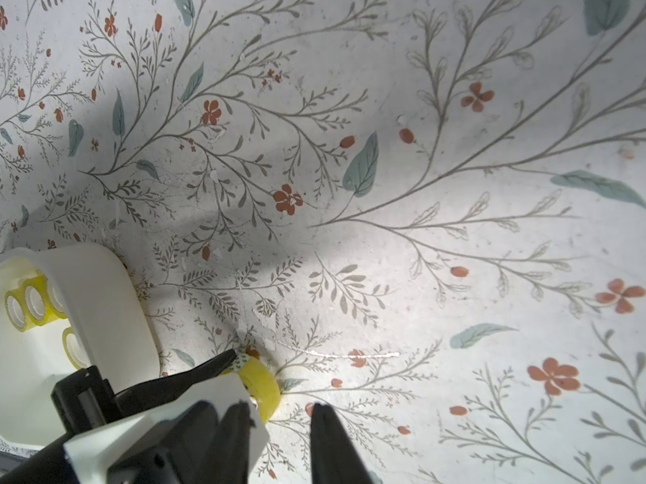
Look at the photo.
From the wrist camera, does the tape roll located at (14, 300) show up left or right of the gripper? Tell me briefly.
left
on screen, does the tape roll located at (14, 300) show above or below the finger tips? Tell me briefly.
The tape roll located at (14, 300) appears above the finger tips in the image.
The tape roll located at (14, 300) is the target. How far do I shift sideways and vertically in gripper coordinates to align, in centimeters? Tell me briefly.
It's 30.2 centimetres left and 13.1 centimetres down.
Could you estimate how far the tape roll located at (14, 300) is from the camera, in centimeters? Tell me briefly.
Approximately 35.9 centimetres.
